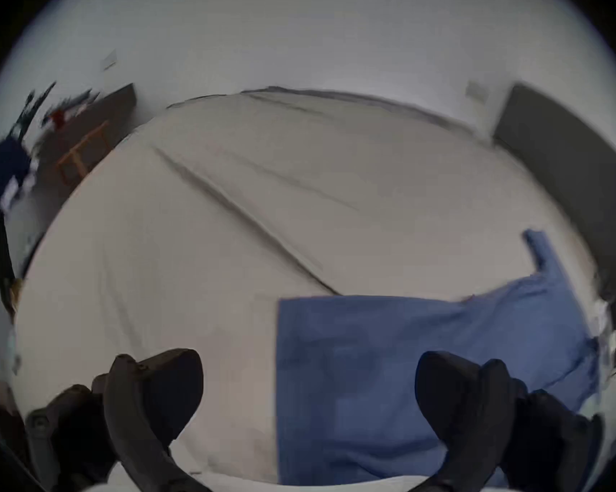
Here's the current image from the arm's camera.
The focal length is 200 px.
Along the camera's viewing axis, pixel (137, 306) is 183mm out.
Along the camera's viewing axis, pixel (149, 147) is 480mm out.
Along the camera's viewing axis, pixel (190, 345) is 160mm out.
Along the camera's viewing axis, pixel (261, 428) is 118mm out.
